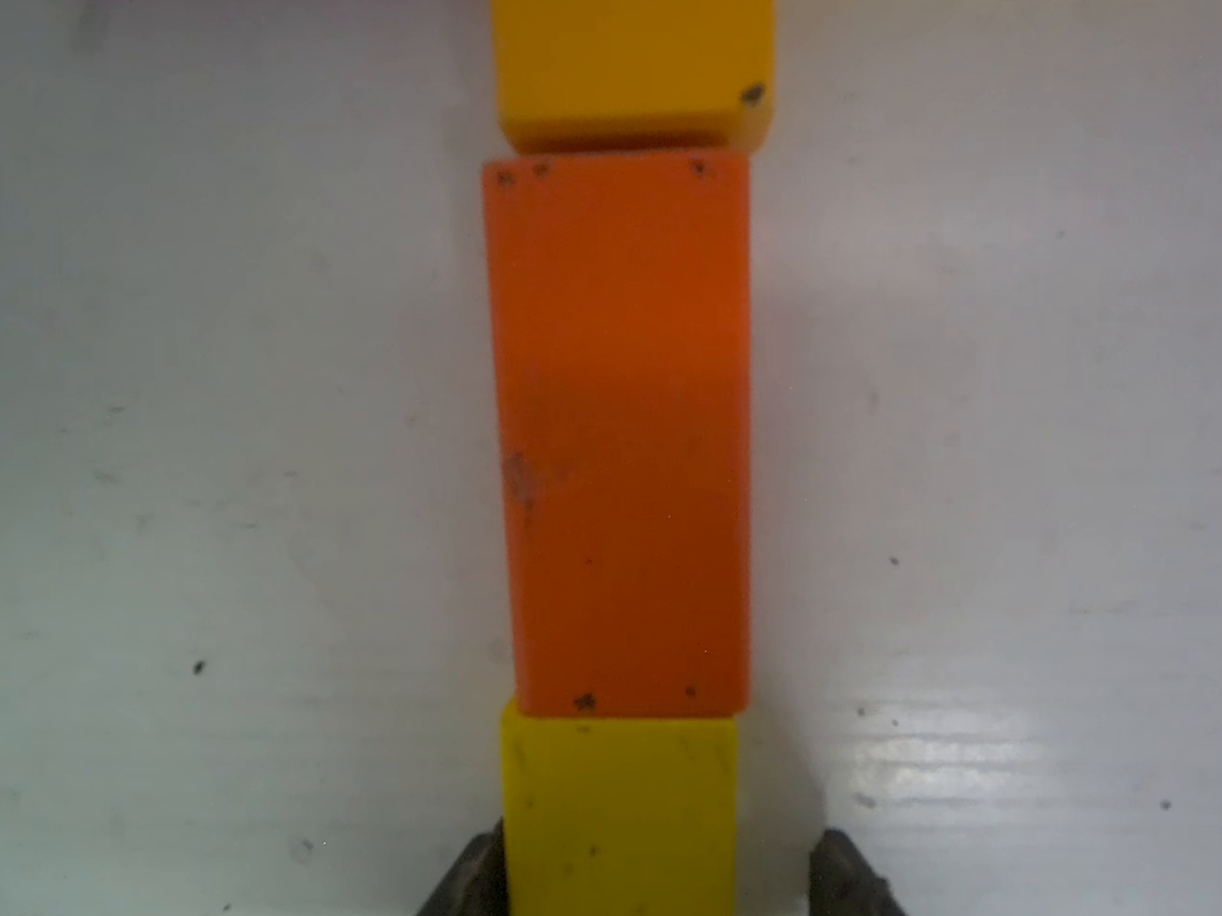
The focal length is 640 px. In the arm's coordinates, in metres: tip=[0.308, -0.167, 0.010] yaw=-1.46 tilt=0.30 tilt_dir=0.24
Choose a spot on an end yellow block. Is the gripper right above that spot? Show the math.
End yellow block: pixel (621, 889)
Going straight down, the gripper lands at: (663, 865)
Gap right in the image ≈ -0.005 m
Gap up in the image ≈ 0.005 m (measured in the arm's xy plane; from this camera angle, the point appears below the landing spot)
Image right, in the arm's axes = (cos(yaw), sin(yaw)) = (cos(-1.46), sin(-1.46)) = (0.111, -0.994)
Image up, in the arm's axes = (-sin(yaw), cos(yaw)) = (0.994, 0.111)
Move = gap right × image right + gap up × image up = -0.005 × (0.111, -0.994) + 0.005 × (0.994, 0.111) = (0.004, 0.006) m
Goal = tip + move = (0.308, -0.167) + (0.004, 0.006) = (0.312, -0.161) m
Length of the move = √(0.004² + 0.006²) = 0.007 m
Lined up (within 0.02 m)? 0.007 < 0.02, so yes
